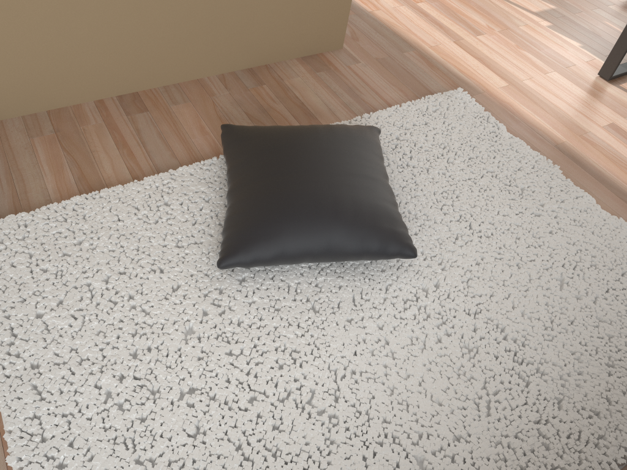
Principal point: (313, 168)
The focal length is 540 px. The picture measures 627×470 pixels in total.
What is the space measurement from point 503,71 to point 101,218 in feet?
6.56

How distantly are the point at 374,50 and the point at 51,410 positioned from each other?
2.04m

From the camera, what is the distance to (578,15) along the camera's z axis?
3299mm

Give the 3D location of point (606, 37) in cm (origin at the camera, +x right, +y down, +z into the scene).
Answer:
(170, -76, 312)

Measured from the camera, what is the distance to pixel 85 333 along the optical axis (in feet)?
4.50

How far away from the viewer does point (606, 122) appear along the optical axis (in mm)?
2471

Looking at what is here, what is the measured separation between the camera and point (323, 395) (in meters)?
1.34

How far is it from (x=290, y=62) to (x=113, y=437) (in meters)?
1.71

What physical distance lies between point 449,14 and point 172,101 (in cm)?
172

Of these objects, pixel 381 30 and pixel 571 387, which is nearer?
pixel 571 387

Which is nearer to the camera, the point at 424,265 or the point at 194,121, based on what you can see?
the point at 424,265

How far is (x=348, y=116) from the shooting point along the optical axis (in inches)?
88.3

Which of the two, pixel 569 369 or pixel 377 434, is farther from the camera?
pixel 569 369

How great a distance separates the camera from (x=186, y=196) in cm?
175

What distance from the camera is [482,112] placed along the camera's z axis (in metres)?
2.35

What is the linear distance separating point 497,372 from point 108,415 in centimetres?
99

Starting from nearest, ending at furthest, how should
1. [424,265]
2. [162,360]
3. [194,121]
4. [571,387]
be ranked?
[162,360]
[571,387]
[424,265]
[194,121]

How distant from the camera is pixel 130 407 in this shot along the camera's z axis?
1.26 m

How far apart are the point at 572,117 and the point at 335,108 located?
1111 mm

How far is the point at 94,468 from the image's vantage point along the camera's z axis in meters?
1.16

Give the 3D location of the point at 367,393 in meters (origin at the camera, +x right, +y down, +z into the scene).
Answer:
(0.14, 0.57, 1.36)

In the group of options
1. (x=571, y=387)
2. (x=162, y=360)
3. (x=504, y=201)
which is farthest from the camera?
(x=504, y=201)

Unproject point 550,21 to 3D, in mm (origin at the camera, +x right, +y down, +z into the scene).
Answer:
(1401, -866, 3181)
